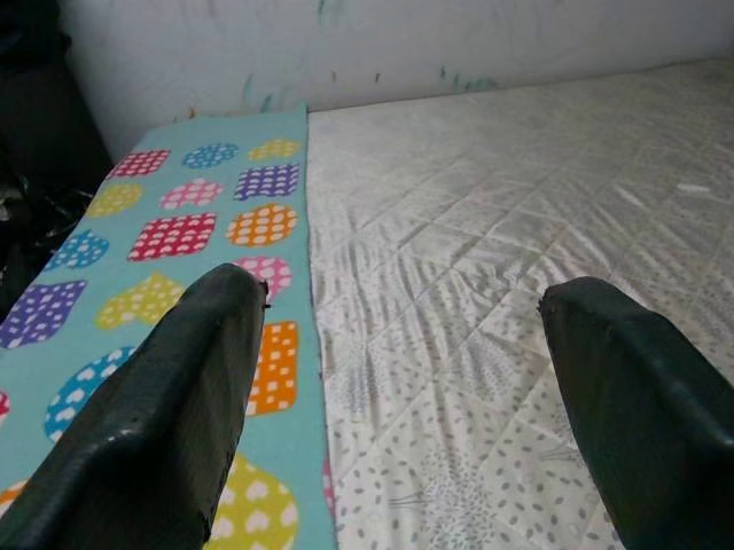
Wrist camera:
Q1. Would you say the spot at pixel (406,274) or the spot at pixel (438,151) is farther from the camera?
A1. the spot at pixel (438,151)

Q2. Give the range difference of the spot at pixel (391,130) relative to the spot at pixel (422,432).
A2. around 66.1 cm

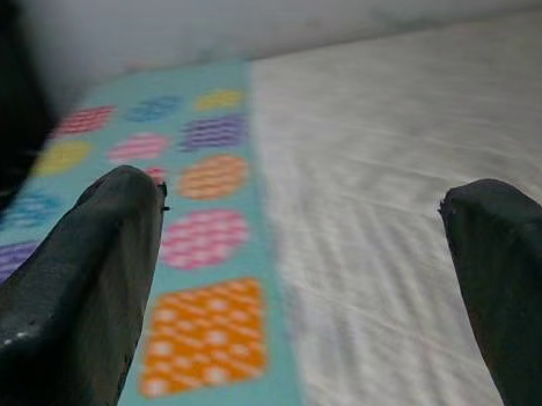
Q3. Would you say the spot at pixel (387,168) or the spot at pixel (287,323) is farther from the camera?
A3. the spot at pixel (387,168)

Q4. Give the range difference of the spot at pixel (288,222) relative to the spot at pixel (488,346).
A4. around 59.7 cm

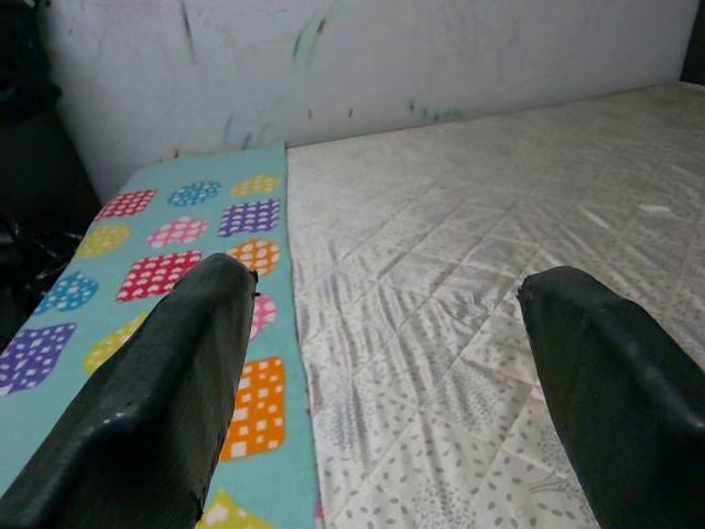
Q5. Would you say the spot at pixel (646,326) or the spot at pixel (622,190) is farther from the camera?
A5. the spot at pixel (622,190)

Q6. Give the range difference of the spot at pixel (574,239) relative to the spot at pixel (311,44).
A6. around -46.1 cm

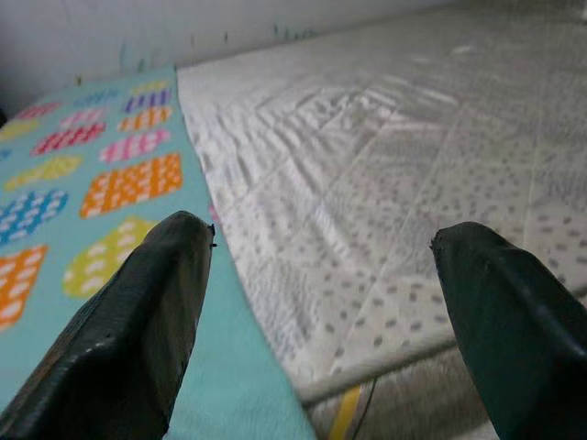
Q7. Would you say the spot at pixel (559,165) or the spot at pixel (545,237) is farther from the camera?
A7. the spot at pixel (559,165)

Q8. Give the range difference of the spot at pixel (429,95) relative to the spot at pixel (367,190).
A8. around 22.3 cm

